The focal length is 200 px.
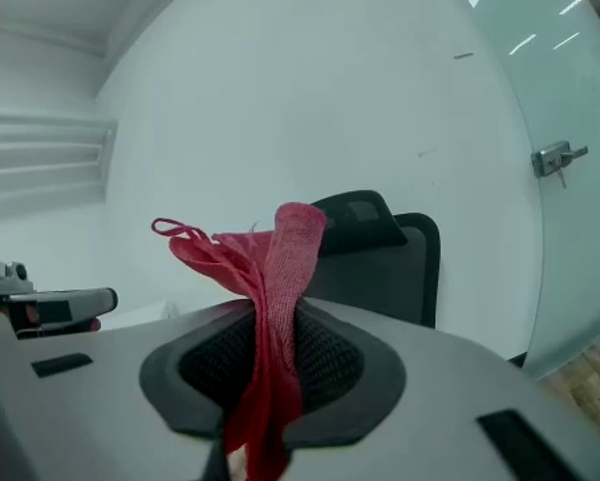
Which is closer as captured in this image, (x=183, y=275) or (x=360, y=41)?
(x=360, y=41)

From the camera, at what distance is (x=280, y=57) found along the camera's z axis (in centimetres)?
56.9

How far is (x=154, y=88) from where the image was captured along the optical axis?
761 millimetres

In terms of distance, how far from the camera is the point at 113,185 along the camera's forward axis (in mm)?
1125

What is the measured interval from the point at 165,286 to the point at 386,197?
1.397m

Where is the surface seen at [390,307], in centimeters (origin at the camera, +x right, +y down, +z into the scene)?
(27.2, 20.7, 58.9)

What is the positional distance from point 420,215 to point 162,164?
120.8cm

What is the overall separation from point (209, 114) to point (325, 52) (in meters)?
0.570

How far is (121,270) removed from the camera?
4.463ft

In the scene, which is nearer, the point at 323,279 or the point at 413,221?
the point at 413,221

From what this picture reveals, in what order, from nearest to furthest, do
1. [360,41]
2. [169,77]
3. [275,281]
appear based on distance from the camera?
[275,281] → [360,41] → [169,77]

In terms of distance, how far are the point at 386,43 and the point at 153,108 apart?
1218 millimetres

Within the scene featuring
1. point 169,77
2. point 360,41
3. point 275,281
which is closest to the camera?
point 275,281

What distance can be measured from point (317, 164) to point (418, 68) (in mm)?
494

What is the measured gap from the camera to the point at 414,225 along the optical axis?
54.6 cm

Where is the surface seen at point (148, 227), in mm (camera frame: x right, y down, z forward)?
(-973, -44, 1090)

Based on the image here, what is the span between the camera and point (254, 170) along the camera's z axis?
0.758 metres

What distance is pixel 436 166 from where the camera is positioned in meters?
0.571

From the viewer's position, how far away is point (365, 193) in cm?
53.5

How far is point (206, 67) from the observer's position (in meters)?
0.650

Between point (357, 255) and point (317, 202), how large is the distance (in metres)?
0.209

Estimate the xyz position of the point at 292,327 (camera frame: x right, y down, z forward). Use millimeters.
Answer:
(-3, 43, 99)

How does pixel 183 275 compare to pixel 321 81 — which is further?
pixel 183 275
